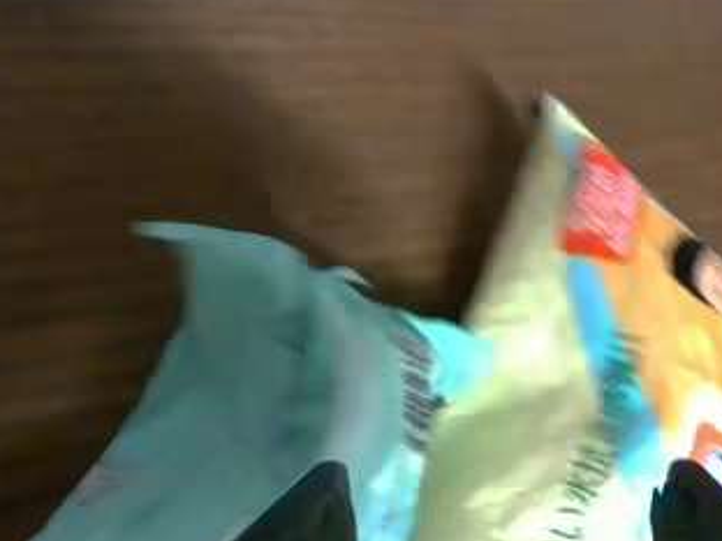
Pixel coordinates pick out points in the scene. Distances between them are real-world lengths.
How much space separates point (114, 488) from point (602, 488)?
0.285 feet

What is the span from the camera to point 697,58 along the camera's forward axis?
0.264 m

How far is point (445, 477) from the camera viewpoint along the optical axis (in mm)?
144

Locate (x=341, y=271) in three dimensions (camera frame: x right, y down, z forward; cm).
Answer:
(-0.4, 0.0, 18.1)

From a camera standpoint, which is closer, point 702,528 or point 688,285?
point 702,528

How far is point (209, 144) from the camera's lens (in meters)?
0.175

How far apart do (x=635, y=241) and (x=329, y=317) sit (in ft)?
0.241

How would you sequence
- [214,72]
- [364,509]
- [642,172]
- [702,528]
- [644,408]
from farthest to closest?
[642,172] > [214,72] > [644,408] > [364,509] > [702,528]

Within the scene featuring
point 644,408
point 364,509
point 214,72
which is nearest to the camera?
point 364,509

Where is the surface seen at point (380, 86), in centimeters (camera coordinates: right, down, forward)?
(0.6, -4.8, 19.8)

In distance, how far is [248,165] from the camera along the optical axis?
17.8 cm

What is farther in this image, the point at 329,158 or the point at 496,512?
the point at 329,158

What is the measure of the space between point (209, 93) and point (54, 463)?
83mm

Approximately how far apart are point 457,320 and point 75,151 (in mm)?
95

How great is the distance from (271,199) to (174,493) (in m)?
0.072

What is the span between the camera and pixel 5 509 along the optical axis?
0.480 feet

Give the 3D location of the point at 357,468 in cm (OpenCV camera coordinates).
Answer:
(0.0, 3.2, 12.5)

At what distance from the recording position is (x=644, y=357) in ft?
0.488

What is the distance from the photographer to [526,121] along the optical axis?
0.718 ft

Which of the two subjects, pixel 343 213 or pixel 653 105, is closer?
pixel 343 213

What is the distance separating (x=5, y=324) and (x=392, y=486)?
0.078 meters

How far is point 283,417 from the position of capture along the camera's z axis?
5.10 inches

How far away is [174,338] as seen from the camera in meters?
0.159
